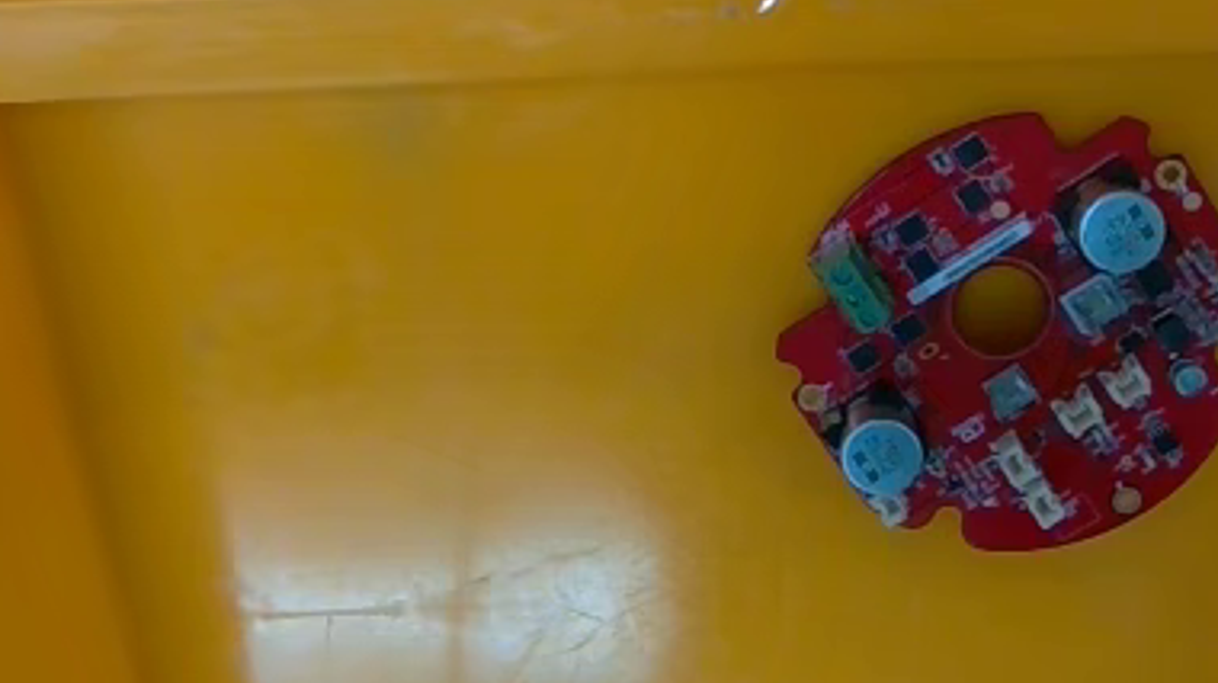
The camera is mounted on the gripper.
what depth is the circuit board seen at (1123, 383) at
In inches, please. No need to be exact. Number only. 10
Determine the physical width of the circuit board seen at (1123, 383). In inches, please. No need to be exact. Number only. 4
